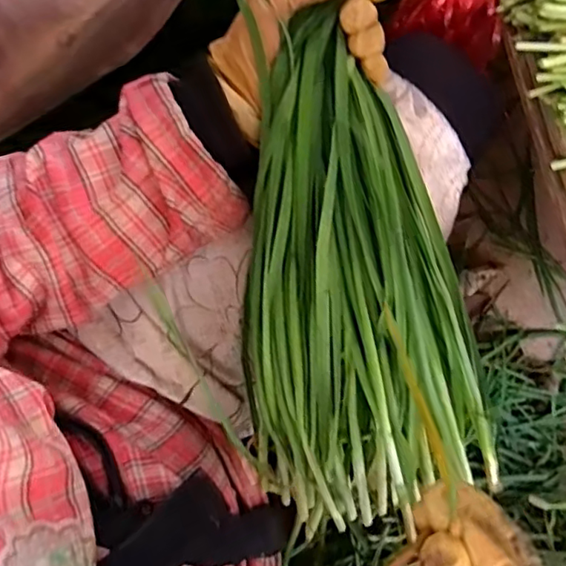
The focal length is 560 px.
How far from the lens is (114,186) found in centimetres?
31.6

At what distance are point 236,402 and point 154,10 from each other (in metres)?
0.47

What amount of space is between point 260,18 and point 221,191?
9.7 centimetres

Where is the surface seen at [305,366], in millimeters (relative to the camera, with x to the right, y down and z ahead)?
(13, 44, 314)

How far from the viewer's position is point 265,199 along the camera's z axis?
0.30m

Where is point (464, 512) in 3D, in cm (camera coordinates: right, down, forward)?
(7.2, 8.9, 22.9)

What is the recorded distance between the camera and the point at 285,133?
0.975 feet

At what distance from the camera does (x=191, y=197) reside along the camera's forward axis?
0.32 meters

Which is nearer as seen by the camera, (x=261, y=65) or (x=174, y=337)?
(x=261, y=65)

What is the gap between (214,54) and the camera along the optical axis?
30.9 centimetres

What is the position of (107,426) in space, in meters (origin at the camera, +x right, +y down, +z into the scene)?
(-0.099, 0.080, 0.343)

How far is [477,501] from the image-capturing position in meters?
0.23

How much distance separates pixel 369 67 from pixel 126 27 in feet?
1.39

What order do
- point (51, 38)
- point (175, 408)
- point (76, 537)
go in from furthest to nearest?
point (51, 38), point (175, 408), point (76, 537)

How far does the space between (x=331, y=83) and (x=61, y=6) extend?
16.28 inches

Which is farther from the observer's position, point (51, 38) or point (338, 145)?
point (51, 38)

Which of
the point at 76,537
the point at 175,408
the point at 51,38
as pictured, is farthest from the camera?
the point at 51,38

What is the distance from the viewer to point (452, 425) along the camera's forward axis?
300 mm

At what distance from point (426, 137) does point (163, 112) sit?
16.0cm

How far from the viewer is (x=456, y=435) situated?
0.978ft

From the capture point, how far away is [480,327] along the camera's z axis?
724 mm

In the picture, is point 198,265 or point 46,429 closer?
point 46,429
